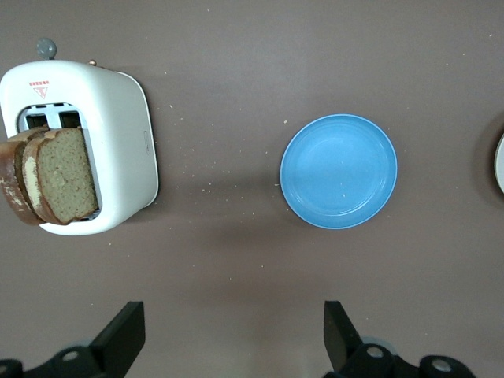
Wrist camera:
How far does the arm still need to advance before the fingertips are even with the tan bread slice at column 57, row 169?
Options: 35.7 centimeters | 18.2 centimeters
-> 18.2 centimeters
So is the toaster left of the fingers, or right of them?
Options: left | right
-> left
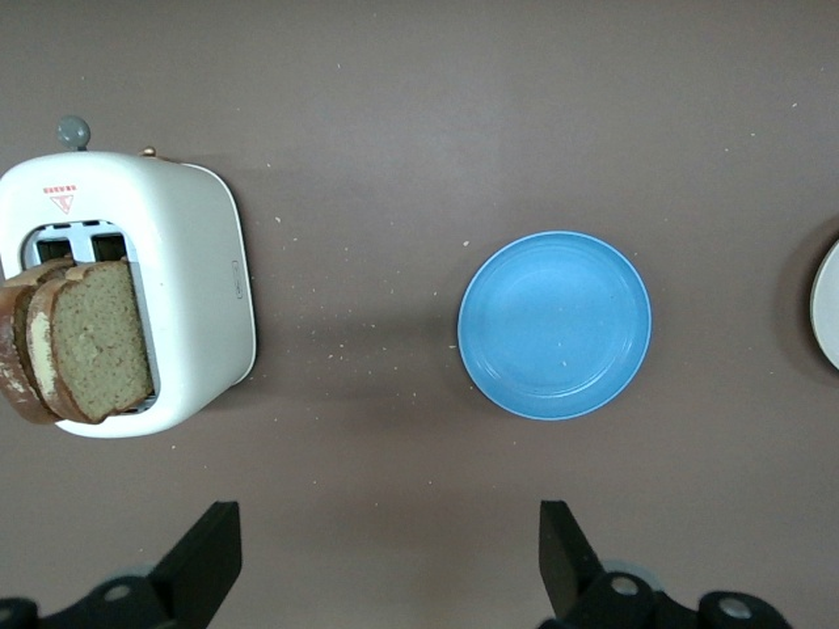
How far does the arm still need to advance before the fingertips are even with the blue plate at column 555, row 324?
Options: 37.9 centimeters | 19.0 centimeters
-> 37.9 centimeters
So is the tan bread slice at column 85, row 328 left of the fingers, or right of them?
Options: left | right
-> left
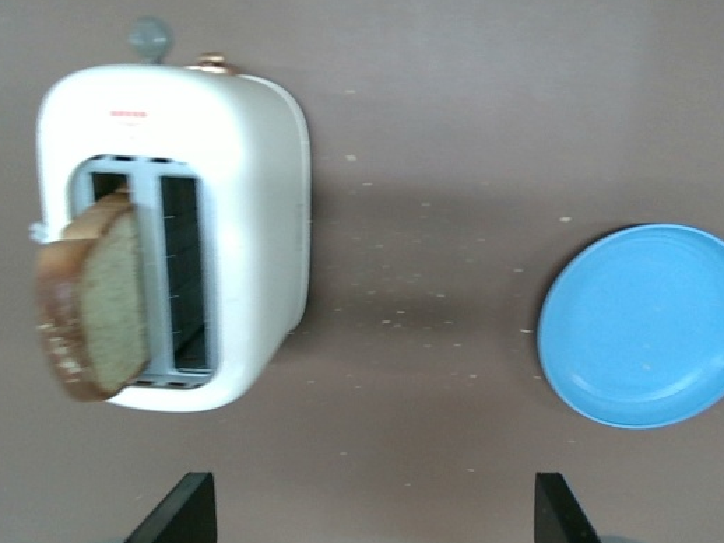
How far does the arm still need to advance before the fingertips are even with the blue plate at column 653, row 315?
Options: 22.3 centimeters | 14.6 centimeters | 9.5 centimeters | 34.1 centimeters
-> 34.1 centimeters
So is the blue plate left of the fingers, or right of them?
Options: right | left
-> right
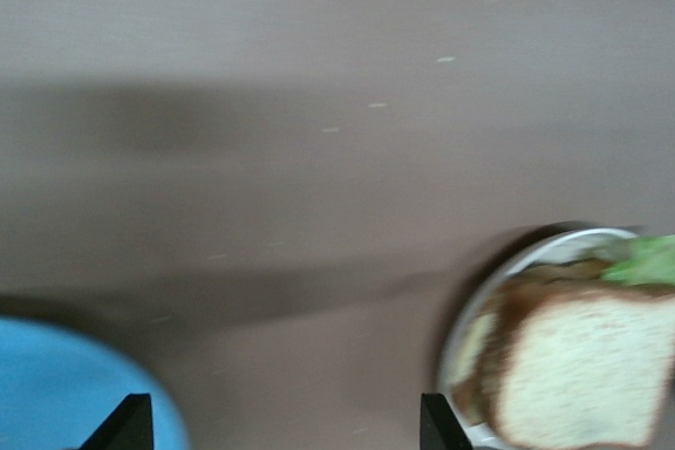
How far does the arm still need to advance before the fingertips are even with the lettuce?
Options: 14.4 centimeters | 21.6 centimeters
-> 14.4 centimeters
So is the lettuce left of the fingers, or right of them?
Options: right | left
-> right
